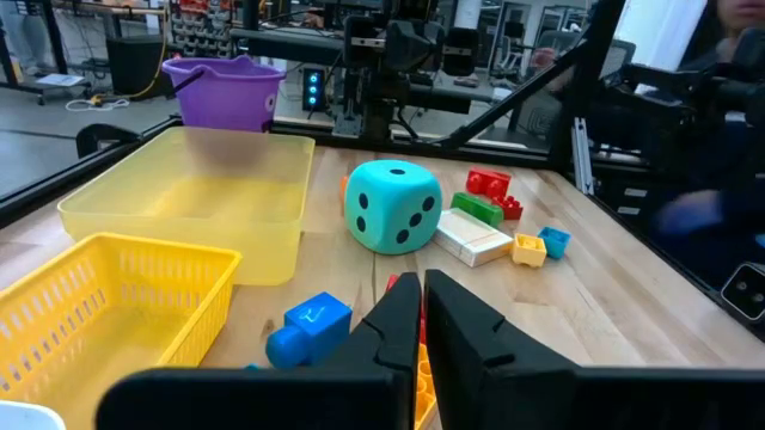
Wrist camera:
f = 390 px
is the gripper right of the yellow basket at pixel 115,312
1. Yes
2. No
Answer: 1.
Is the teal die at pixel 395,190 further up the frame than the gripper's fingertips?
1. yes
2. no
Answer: 1.
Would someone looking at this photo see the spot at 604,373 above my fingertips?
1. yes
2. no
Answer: 2.
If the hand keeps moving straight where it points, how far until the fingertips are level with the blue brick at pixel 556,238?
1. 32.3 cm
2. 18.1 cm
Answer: 1.
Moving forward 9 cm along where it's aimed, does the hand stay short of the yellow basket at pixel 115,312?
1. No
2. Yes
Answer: 2.
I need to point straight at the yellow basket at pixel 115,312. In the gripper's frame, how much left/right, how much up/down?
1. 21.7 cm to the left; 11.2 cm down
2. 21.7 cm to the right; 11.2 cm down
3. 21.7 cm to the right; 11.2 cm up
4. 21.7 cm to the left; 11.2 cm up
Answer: 1.
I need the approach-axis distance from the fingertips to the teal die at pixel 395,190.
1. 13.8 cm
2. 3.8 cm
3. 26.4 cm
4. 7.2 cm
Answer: 3.
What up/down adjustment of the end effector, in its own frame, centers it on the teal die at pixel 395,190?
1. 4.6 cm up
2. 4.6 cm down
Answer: 2.
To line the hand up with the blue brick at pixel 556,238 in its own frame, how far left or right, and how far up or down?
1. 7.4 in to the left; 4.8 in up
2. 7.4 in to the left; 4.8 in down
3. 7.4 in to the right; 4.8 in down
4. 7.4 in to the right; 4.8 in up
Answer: 3.
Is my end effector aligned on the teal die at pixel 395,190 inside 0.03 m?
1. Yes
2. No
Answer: 2.
